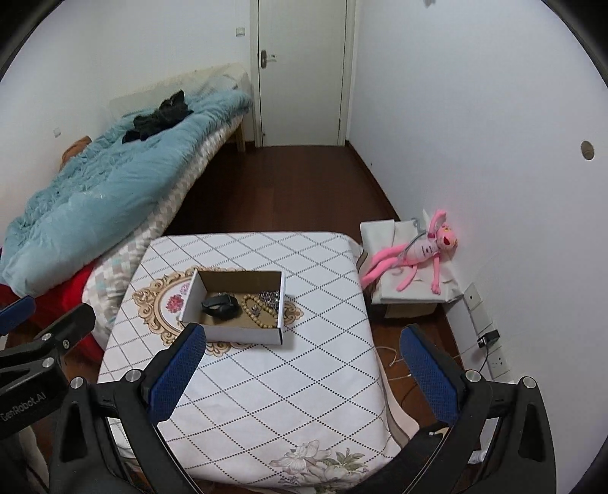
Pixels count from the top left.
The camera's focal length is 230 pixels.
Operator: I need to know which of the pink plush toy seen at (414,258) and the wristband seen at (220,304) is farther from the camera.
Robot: pink plush toy
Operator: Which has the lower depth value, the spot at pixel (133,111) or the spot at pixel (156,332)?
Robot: spot at pixel (156,332)
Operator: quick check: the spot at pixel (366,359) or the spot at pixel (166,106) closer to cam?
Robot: spot at pixel (366,359)
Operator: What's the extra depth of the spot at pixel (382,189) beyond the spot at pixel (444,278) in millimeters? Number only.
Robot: 703
